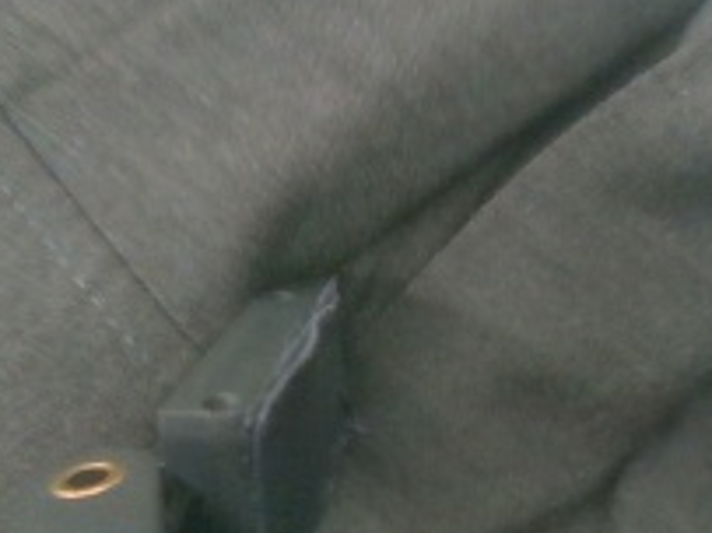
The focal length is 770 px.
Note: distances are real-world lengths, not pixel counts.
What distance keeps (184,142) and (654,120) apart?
70mm

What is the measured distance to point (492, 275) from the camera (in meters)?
0.099

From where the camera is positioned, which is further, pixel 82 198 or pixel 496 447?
pixel 82 198

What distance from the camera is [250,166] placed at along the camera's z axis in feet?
0.376

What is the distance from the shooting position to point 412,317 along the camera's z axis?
10.7 centimetres

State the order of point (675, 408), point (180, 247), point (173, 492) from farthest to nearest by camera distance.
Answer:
1. point (180, 247)
2. point (675, 408)
3. point (173, 492)

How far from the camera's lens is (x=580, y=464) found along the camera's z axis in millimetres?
99

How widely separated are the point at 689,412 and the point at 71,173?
0.101 meters

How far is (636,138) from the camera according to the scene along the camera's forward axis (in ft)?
0.291

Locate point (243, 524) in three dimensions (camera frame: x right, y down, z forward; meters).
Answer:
(-0.010, 0.025, 0.076)

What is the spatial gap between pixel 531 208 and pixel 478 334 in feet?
0.059

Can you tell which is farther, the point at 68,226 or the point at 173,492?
the point at 68,226

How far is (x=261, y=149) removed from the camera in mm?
114

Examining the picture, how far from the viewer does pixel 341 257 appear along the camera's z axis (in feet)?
0.379

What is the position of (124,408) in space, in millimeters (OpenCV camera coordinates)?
(-33, 21, 119)

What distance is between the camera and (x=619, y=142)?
0.296 feet

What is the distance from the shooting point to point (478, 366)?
10.1cm

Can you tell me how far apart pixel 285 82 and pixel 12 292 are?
58 mm

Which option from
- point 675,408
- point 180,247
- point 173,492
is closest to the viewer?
point 173,492

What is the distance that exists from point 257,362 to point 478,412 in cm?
3.4

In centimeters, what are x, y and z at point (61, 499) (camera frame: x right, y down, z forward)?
(-2.5, 2.0, 7.0)
